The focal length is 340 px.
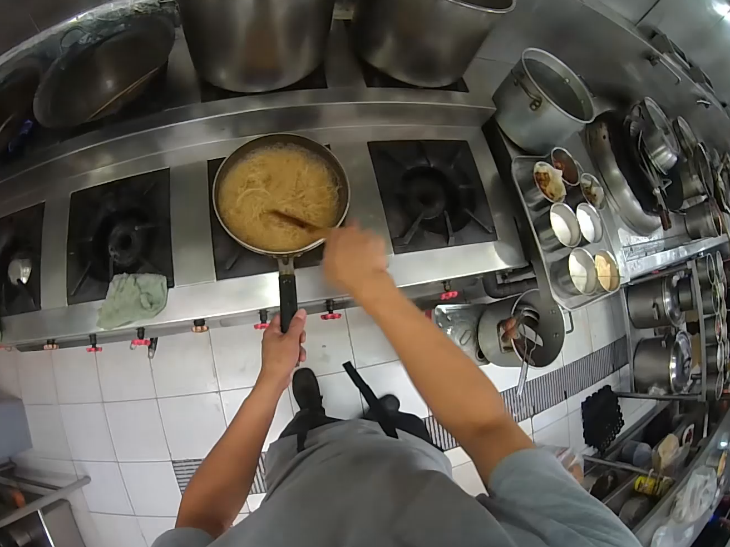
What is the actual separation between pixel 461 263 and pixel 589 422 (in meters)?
1.67

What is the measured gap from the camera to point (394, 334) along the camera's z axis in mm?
409

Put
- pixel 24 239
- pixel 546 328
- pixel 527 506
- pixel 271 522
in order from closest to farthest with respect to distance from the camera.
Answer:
1. pixel 527 506
2. pixel 271 522
3. pixel 24 239
4. pixel 546 328

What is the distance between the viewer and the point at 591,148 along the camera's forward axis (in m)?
1.07

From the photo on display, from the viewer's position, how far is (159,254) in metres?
0.67

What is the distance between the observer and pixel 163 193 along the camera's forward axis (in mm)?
694

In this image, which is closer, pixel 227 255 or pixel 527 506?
pixel 527 506

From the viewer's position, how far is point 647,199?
0.99 meters

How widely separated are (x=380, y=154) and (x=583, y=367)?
1.80 metres

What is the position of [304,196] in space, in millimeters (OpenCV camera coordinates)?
(-129, -167, 720)

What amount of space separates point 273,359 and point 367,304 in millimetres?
192

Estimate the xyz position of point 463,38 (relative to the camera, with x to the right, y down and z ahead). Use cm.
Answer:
(25.0, -55.7, 65.3)

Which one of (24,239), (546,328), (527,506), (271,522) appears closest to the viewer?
(527,506)

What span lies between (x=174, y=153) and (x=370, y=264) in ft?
2.30

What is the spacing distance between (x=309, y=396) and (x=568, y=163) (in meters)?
1.27

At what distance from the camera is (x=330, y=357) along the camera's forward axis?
4.659 feet

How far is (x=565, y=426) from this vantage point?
159.3 cm

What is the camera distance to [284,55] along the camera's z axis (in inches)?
25.14

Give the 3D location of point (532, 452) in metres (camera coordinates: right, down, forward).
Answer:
(0.172, 0.176, 0.278)

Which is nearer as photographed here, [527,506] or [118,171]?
[527,506]

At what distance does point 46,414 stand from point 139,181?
1.36 meters

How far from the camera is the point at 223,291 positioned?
27.32 inches

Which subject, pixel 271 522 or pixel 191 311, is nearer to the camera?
pixel 271 522
